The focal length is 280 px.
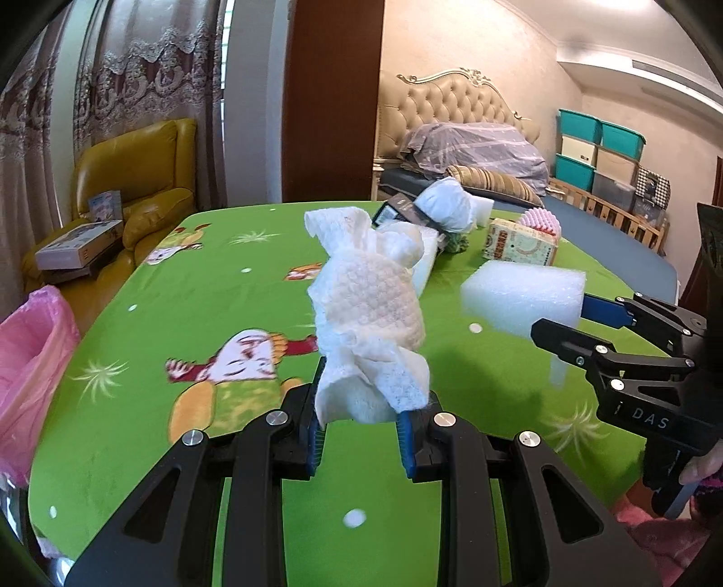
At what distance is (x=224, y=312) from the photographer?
235 mm

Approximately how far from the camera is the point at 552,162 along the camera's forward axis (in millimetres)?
2628

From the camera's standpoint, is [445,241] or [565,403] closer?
[565,403]

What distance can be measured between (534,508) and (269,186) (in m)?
1.659

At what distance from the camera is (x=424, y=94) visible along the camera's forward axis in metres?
1.672

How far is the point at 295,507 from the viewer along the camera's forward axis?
0.111m

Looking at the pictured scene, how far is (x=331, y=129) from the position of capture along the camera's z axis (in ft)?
2.246

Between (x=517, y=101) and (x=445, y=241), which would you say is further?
(x=517, y=101)

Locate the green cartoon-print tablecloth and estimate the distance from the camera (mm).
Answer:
(216, 316), 230 mm

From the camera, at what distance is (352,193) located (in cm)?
81.9

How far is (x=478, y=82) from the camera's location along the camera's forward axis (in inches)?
69.36

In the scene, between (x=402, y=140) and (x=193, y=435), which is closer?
(x=193, y=435)

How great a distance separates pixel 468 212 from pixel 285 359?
254 millimetres

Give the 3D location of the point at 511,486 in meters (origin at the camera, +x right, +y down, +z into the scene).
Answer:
(0.041, 0.052, 0.056)

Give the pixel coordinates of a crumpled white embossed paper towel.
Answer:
(367, 321)

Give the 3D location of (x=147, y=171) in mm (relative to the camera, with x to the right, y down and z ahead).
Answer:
(-1112, -650, 995)

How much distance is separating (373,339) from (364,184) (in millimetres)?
816

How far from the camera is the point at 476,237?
0.428 meters

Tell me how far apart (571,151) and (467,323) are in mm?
3625

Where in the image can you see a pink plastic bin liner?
(26, 361)
